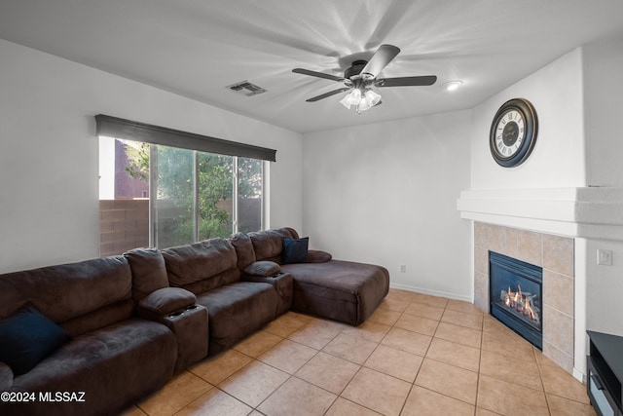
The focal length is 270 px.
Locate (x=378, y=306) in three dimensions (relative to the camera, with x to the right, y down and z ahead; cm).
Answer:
(90, 132, 360)

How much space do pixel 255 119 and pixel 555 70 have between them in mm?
3544

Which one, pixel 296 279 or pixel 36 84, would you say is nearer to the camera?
pixel 36 84

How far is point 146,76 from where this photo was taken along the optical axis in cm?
268

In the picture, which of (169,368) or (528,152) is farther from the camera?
(528,152)

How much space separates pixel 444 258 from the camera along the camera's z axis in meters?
3.89

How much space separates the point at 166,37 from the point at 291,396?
2822 millimetres

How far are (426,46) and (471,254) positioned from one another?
2837 mm

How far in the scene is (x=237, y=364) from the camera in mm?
2357

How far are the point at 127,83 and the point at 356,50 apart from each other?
231cm

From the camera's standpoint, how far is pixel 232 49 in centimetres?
216

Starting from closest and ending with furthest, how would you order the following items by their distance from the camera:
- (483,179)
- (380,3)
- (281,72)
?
(380,3) < (281,72) < (483,179)

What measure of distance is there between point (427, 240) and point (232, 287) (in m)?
2.84

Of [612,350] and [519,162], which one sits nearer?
[612,350]

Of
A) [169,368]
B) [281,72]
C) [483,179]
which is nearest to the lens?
[169,368]

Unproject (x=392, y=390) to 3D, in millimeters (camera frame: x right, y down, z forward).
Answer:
(618, 1383, 2037)

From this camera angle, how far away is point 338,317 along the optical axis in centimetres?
311

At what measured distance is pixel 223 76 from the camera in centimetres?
267

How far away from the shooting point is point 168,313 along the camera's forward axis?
7.25 ft

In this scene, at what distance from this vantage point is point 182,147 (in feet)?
10.4

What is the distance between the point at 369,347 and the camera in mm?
2629

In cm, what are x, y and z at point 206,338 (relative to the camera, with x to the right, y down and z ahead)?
(-92, 115, 236)

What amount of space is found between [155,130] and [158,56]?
0.86 m
